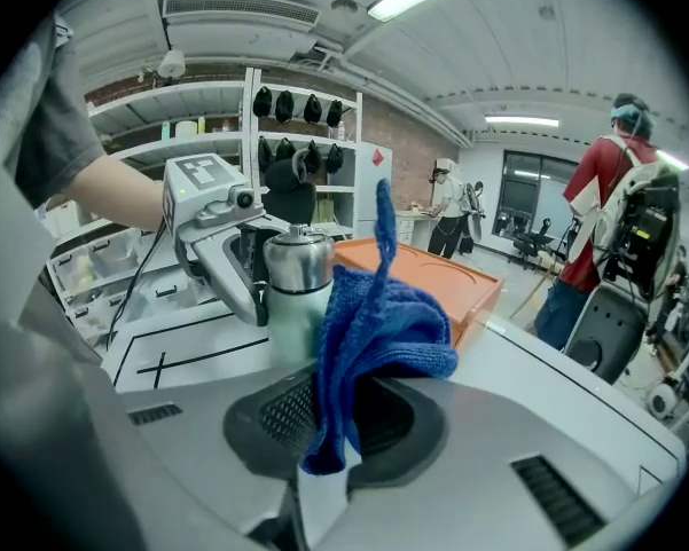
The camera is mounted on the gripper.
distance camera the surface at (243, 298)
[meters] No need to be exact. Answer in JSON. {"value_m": 0.12}
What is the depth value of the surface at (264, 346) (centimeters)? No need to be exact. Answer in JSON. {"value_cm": 20}
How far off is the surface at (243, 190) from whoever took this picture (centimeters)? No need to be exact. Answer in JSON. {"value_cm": 15}
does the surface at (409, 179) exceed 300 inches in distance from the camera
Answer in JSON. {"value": false}
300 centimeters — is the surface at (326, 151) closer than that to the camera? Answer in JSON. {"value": true}
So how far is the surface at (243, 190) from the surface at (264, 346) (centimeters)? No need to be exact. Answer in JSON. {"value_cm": 18}
